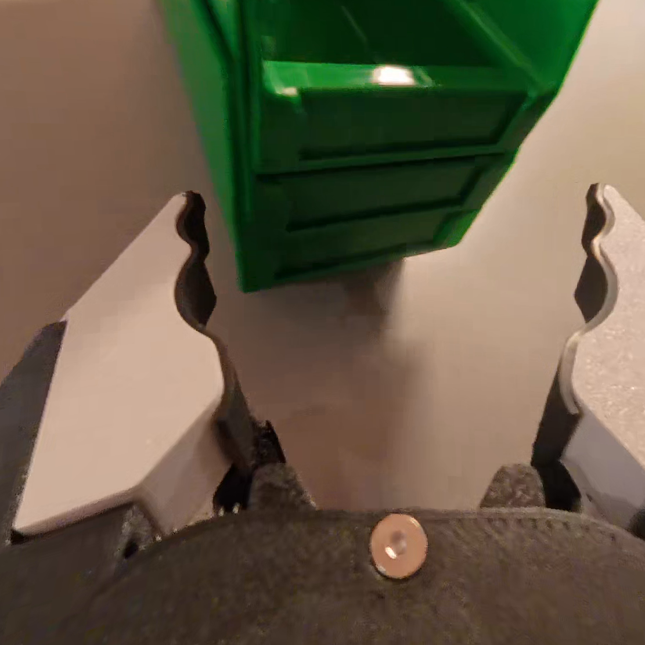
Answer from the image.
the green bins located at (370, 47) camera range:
22.2 cm
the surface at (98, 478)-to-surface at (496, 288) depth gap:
15.1 cm
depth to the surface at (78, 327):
9.3 cm
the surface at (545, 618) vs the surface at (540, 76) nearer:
The surface at (545, 618)
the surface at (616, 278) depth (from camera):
8.4 cm
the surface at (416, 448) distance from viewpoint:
18.1 cm
